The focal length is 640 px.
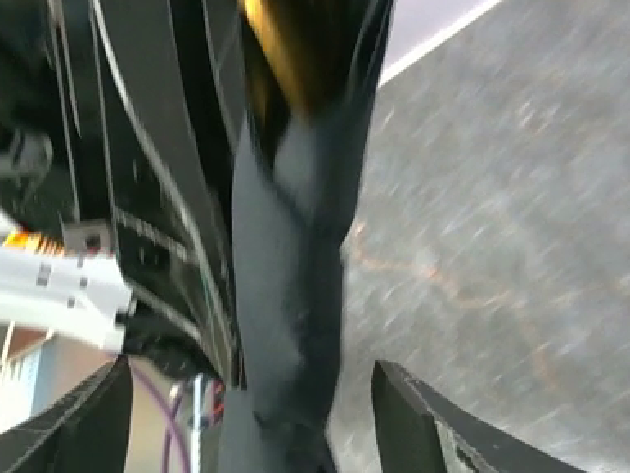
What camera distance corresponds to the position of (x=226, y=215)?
17.3 cm

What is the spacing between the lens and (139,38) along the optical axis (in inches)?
7.08

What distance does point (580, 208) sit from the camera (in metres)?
0.449

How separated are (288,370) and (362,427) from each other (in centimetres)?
35.4

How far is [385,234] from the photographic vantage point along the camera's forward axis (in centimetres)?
55.6

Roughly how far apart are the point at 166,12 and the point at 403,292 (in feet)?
1.198

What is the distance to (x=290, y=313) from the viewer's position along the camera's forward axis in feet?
0.458

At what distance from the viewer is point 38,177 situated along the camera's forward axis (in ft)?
0.984

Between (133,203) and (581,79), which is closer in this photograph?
(133,203)

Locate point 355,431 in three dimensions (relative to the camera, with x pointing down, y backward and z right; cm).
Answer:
(14.8, -48.0, 3.1)

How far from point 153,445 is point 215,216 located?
0.524 meters

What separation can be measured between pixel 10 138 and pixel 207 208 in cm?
19.0

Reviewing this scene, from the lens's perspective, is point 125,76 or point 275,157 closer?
point 275,157

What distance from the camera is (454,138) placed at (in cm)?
55.5

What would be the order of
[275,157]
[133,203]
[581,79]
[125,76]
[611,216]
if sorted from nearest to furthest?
1. [275,157]
2. [125,76]
3. [133,203]
4. [611,216]
5. [581,79]

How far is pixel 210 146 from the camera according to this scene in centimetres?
18.1

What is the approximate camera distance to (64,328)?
18.30 inches

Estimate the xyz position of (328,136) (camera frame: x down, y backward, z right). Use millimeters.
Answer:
(-18, -116, 2)

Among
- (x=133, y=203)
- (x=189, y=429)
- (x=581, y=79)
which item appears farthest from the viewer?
(x=189, y=429)

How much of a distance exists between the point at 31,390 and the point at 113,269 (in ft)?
1.591

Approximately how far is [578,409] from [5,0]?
0.367 m

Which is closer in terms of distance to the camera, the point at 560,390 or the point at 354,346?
the point at 560,390

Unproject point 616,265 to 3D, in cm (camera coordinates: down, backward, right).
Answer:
(1.9, -41.4, 18.7)
